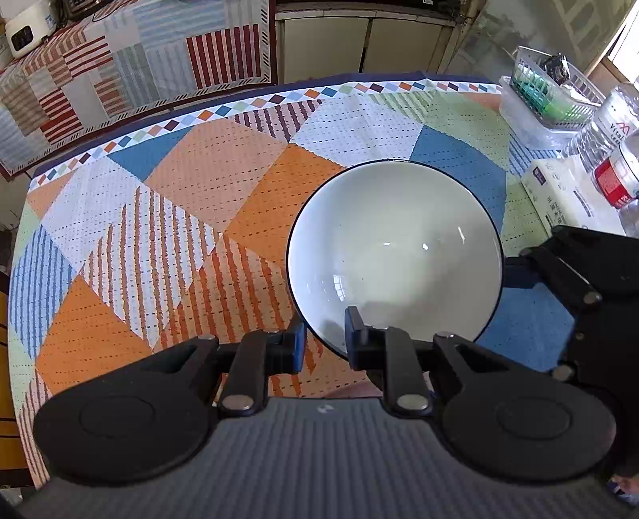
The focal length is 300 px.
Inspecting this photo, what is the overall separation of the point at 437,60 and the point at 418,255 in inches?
51.41

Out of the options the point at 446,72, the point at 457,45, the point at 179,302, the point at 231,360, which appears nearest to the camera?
the point at 231,360

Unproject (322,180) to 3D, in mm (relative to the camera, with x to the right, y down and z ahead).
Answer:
(-1, -65, 284)

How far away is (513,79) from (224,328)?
0.457 meters

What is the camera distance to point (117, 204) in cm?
26.2

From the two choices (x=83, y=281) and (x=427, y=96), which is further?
(x=427, y=96)

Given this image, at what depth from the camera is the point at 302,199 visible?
273 mm

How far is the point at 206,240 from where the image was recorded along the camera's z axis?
251 millimetres

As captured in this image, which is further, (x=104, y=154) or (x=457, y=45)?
(x=457, y=45)

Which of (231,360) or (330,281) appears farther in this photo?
(330,281)

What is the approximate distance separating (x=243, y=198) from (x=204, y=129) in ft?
0.377

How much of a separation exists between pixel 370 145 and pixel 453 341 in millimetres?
259

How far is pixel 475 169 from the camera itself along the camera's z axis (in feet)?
1.001

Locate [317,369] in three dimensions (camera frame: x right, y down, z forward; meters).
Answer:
(-0.004, 0.092, 0.213)

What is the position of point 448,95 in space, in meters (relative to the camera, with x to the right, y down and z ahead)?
(0.182, -0.220, 0.365)

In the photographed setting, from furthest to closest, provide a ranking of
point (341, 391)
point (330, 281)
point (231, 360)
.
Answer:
1. point (341, 391)
2. point (330, 281)
3. point (231, 360)

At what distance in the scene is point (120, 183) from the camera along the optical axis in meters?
0.273

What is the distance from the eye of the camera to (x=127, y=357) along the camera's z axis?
201 mm

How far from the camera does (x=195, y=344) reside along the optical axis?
3.47 inches

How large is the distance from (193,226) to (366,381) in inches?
7.86

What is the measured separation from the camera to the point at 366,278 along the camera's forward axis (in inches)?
6.92

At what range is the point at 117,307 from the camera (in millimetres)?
219

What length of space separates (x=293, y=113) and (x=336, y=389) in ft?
0.952
